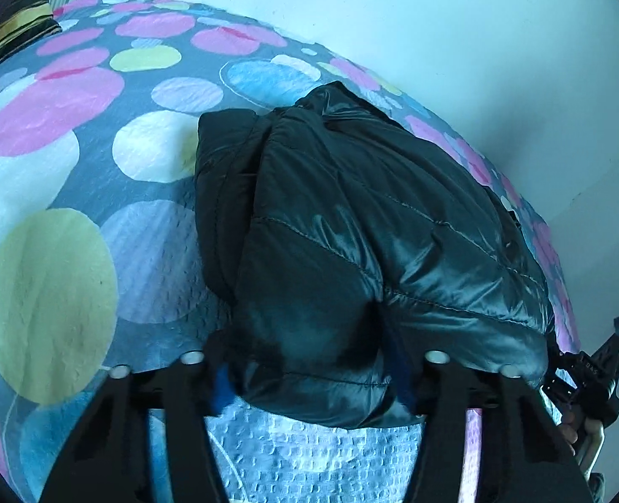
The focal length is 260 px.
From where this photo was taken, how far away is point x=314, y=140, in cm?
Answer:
15.4 centimeters
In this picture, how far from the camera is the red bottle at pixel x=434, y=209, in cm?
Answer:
This image doesn't seem to have a red bottle in it.
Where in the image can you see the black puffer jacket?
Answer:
x=358, y=241
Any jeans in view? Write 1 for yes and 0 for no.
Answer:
0
